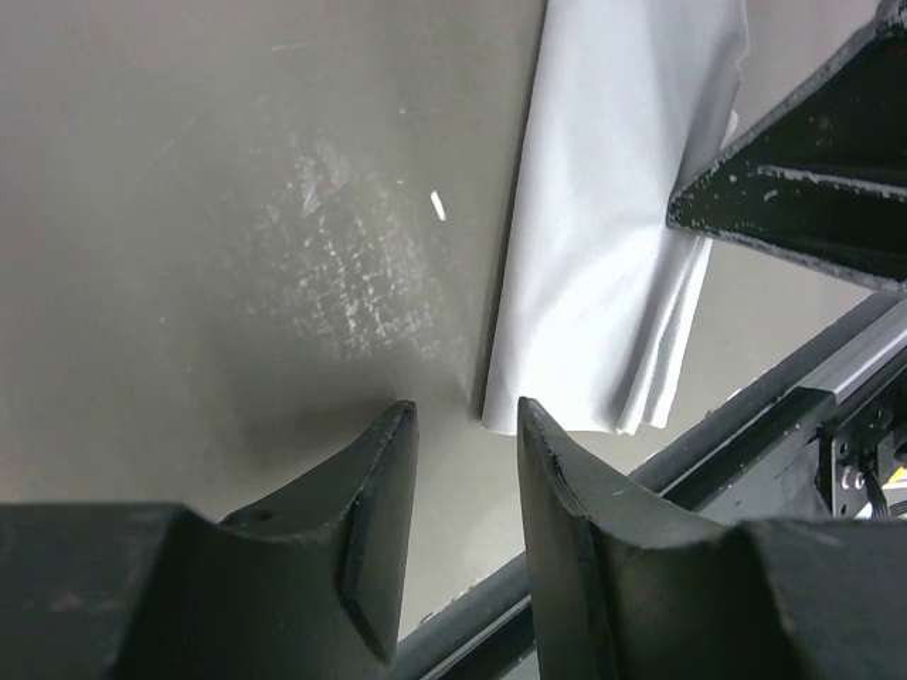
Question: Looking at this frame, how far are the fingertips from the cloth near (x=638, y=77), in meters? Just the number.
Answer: 0.120

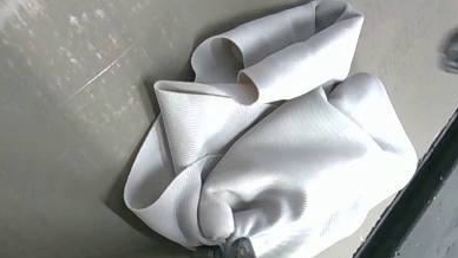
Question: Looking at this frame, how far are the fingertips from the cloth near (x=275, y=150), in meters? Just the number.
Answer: 0.036

